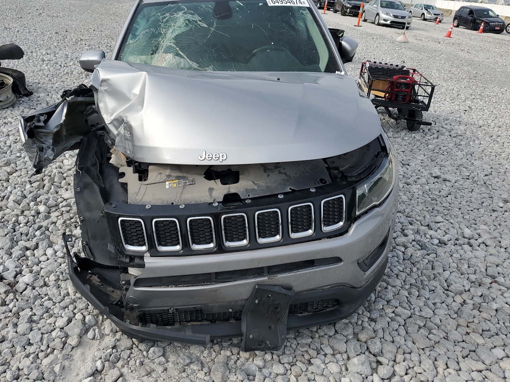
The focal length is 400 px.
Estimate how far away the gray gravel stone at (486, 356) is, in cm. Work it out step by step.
Endpoints: (477, 347), (494, 363)
True size ≈ 13.8 cm
Size in the image = √((494 - 477)² + (363 - 347)²) = 23 px
Distance from the camera = focal length · true size / size in the image = 400 · 13.8 / 23 = 240.0 cm
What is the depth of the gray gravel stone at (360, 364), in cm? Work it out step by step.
Endpoints: (346, 365), (370, 365)
True size ≈ 13.3 cm
Size in the image = 370 - 346 = 24 px
Distance from the camera = focal length · true size / size in the image = 400 · 13.3 / 24 = 221.7 cm
